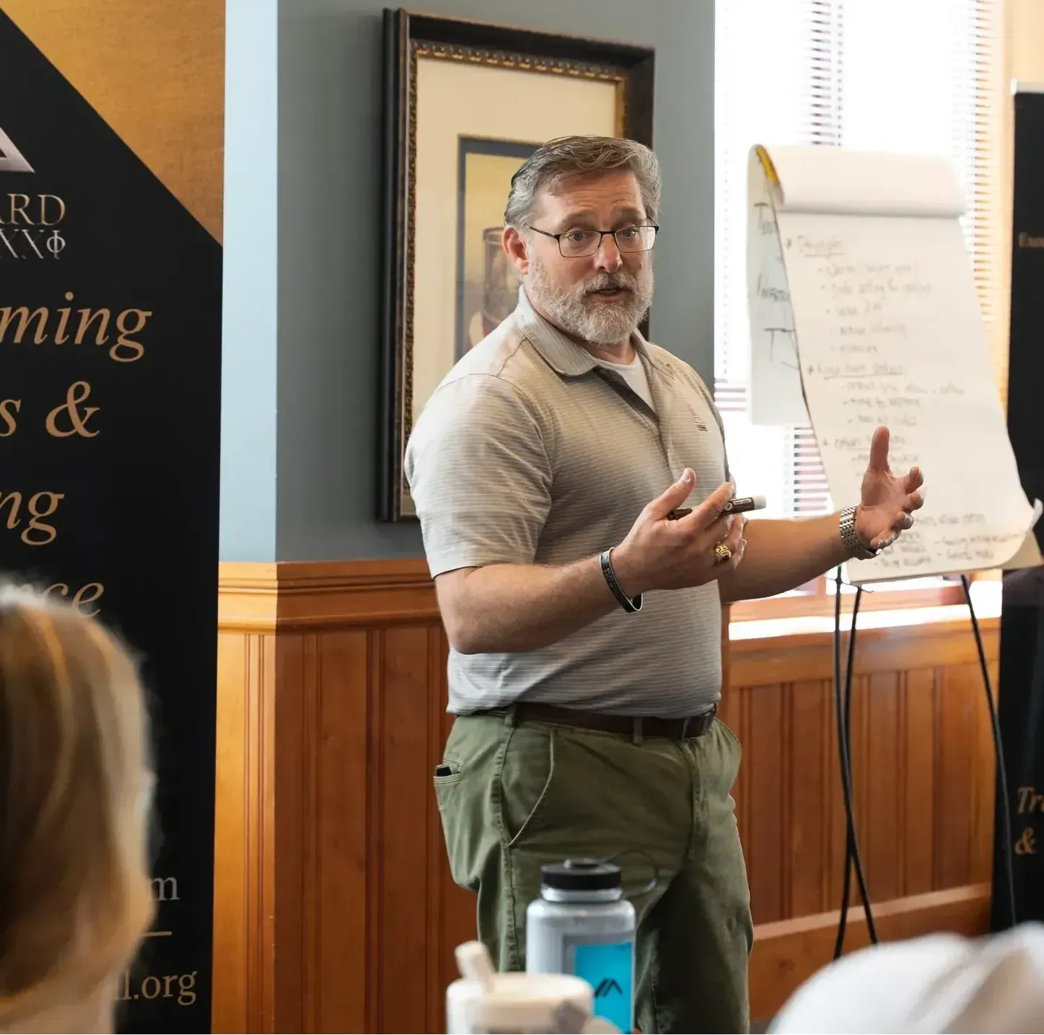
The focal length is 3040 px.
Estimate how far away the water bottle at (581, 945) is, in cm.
230.7
